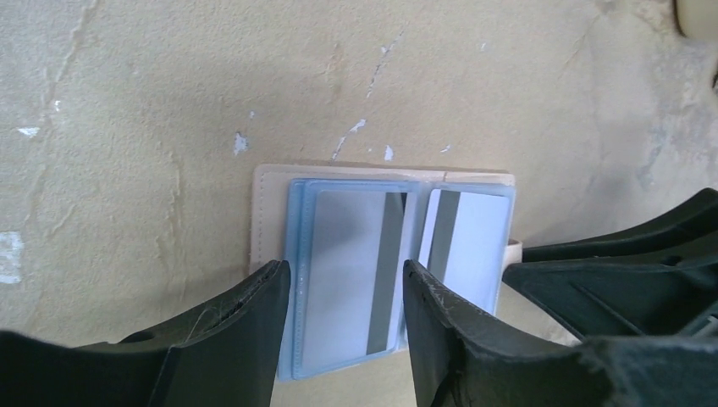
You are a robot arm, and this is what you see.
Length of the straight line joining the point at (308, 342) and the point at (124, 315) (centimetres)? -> About 7.6 centimetres
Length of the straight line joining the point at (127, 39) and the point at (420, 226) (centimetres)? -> About 14.4 centimetres
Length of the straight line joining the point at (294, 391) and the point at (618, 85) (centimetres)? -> About 30.0 centimetres
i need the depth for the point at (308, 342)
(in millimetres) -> About 169 millimetres
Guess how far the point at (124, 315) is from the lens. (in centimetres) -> About 13.6 centimetres
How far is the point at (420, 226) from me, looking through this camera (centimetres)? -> About 18.8 centimetres
